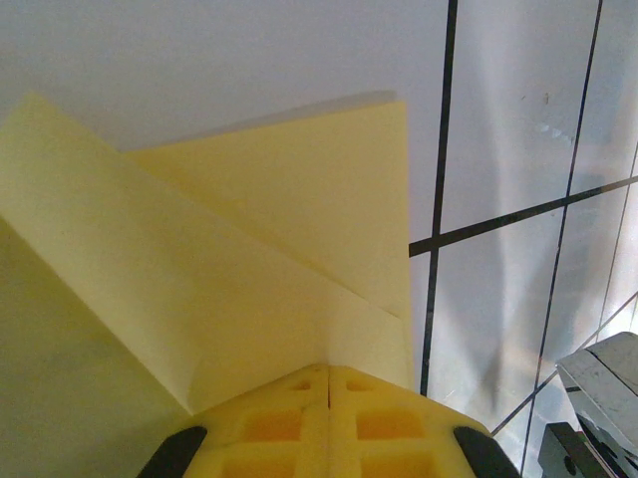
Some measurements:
depth from camera for the spot at pixel [548, 153]
Options: 0.15 m | 0.39 m | 0.09 m | 0.24 m
-> 0.15 m
For this image, determine the depth of the spot at pixel [435, 390].
Options: 0.13 m | 0.03 m | 0.05 m | 0.08 m
-> 0.13 m
Compute the norm of the vector from the spot at pixel [122, 394] to the spot at pixel [548, 153].
Options: 0.11 m | 0.16 m
-> 0.16 m
Need depth of the spot at pixel [180, 398] from the camera.
Options: 0.05 m | 0.07 m
-> 0.07 m
Distance of the spot at pixel [398, 360] from the lens?
Options: 0.17 m | 0.11 m | 0.08 m | 0.05 m
-> 0.11 m
What's the distance from my viewpoint to the spot at pixel [62, 367]?
Options: 0.03 m | 0.06 m
-> 0.06 m
